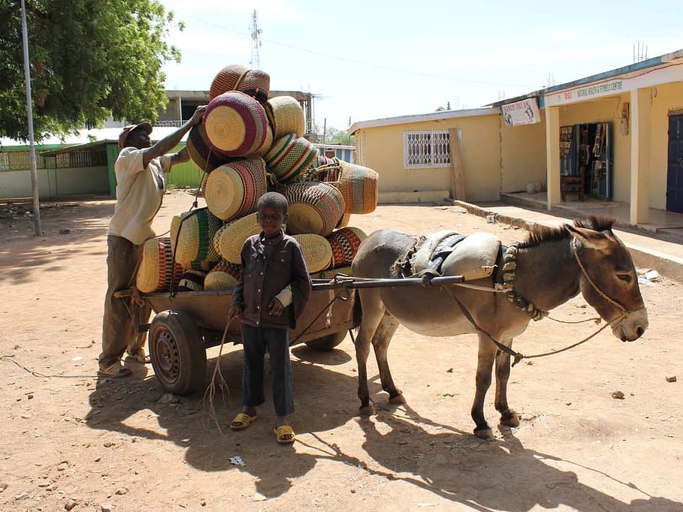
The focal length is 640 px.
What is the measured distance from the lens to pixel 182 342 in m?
4.70

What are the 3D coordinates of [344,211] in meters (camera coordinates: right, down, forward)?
(0.03, -0.37, 5.25)

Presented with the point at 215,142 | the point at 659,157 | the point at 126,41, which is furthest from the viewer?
the point at 126,41

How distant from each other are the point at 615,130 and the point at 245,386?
14.2m

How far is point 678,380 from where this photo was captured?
4952 millimetres

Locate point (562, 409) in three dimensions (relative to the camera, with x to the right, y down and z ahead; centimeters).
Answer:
(155, 108, 445)

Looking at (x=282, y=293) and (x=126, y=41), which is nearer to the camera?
(x=282, y=293)

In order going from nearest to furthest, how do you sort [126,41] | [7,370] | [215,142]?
[215,142] → [7,370] → [126,41]

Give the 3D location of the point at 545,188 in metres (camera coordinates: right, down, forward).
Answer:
(6.56, -2.17, 20.44)

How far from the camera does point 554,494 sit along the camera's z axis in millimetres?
3331

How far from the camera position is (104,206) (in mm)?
24807

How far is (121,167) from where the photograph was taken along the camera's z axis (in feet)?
17.2

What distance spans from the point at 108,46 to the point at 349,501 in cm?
1800

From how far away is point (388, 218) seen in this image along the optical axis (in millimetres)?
16520

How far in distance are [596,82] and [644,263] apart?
5.55 m

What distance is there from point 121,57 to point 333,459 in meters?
17.9

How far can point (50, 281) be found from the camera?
10.1 metres

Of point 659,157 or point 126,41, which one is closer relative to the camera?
point 659,157

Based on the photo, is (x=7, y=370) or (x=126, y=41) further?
(x=126, y=41)

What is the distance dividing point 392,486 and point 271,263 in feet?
5.05

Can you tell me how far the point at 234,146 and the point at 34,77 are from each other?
48.1ft

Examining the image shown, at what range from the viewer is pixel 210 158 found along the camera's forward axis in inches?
198

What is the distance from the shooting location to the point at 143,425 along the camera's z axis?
4510 mm
